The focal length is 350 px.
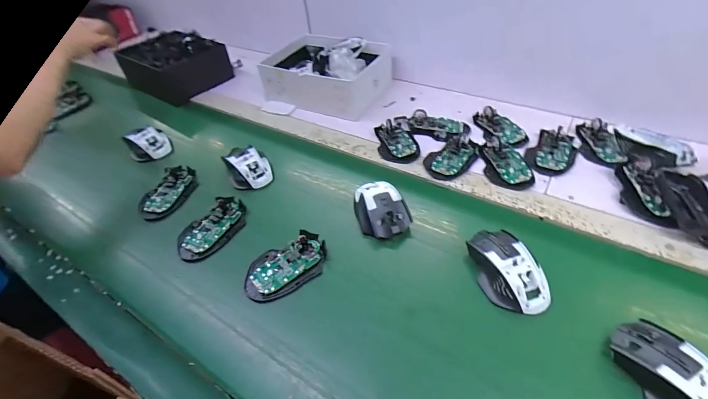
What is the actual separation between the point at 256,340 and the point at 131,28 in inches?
50.93

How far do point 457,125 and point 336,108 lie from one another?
248 millimetres

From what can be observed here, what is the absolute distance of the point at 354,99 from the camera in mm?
734

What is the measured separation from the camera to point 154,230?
1.788 ft

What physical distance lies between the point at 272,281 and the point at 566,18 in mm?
820

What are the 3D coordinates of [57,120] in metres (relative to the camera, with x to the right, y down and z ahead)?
(-0.683, -0.181, 0.799)

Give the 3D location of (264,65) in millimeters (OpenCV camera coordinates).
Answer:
(-192, -286, 744)

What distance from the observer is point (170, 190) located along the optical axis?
58.0 centimetres

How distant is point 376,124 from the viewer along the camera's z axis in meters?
0.696

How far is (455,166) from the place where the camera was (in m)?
0.579

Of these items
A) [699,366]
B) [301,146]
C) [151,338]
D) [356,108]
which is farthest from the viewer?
[356,108]

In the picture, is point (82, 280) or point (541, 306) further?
point (82, 280)

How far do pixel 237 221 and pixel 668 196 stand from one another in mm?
607

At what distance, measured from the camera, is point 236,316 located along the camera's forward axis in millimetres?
425

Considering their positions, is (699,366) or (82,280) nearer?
(699,366)

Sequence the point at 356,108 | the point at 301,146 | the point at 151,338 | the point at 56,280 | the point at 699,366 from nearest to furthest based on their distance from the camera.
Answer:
the point at 699,366 → the point at 151,338 → the point at 56,280 → the point at 301,146 → the point at 356,108

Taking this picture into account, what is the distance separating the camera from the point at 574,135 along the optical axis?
624 mm

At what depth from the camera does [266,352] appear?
390 mm

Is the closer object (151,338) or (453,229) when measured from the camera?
(151,338)

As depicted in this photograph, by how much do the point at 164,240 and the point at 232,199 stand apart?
113 mm

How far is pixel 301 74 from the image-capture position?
72.1 centimetres

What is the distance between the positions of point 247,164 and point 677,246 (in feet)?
2.056

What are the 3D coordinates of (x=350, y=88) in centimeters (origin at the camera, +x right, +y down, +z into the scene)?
(-0.8, -23.3, 72.8)
